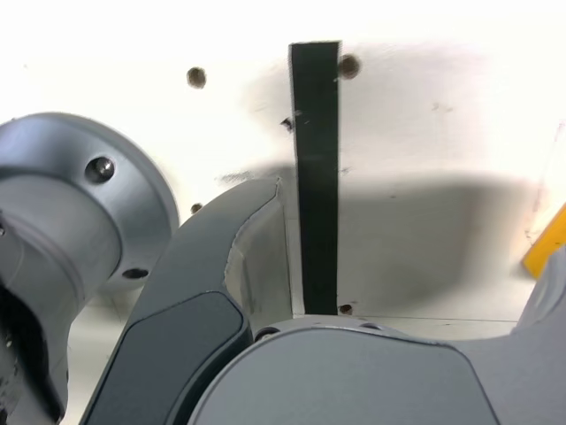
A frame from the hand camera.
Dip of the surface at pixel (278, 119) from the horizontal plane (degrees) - 0 deg
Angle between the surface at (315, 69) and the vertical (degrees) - 90 deg
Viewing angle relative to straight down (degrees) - 31 deg
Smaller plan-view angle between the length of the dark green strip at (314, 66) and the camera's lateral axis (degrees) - 86 deg
